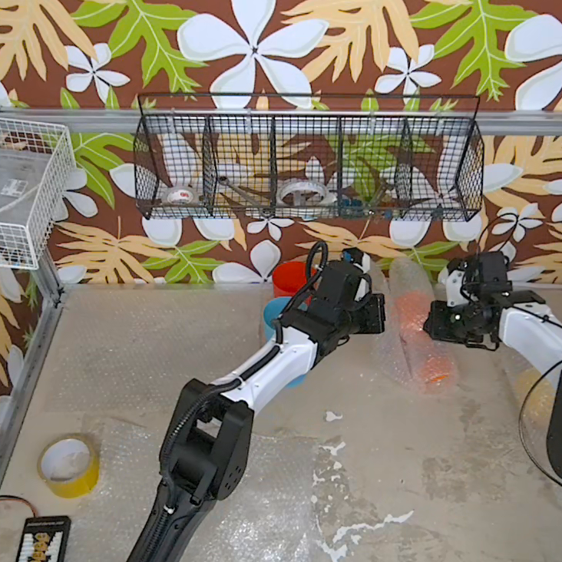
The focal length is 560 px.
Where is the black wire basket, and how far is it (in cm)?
(234, 156), 101.9 cm
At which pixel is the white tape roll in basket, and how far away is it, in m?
(301, 185), 1.000 m
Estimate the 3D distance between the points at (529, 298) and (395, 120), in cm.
37.3
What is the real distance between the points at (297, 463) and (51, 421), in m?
0.463
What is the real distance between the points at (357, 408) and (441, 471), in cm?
18.4
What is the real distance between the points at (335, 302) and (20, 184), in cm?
52.8
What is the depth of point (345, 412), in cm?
103.4
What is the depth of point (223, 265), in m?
1.229
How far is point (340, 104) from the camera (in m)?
0.943
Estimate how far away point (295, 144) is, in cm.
96.2
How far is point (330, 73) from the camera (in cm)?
90.4
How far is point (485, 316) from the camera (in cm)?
80.8
